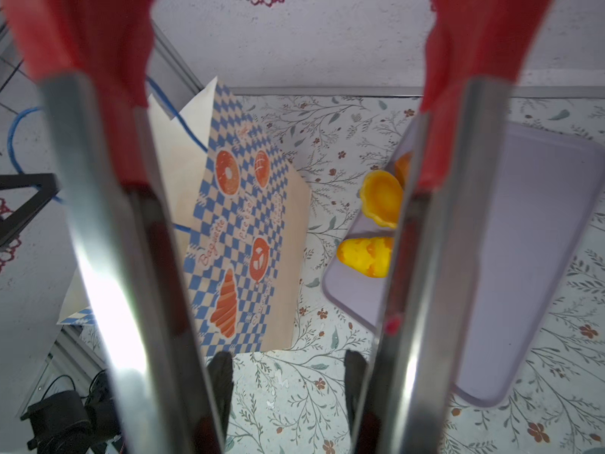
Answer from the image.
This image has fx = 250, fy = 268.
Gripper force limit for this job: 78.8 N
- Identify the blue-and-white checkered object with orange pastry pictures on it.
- It is a paper bag with a bakery-style design.
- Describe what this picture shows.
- A gripper with red and metallic parts is seen above a floral-patterned surface holding a checkered paper bag and a pale purple tray with yellow and orange items on it.
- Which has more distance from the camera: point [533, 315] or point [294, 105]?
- I think point [294, 105].
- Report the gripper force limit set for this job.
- 78.8 N
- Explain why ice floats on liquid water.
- Ice floats because it is less dense than liquid water.
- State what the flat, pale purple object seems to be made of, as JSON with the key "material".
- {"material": "plastic"}
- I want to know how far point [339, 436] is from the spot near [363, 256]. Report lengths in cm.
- It comes to 24.2 centimetres.
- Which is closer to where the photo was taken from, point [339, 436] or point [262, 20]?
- Going with point [339, 436].
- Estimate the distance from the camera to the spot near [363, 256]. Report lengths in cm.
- Estimated at 39.9 centimetres.
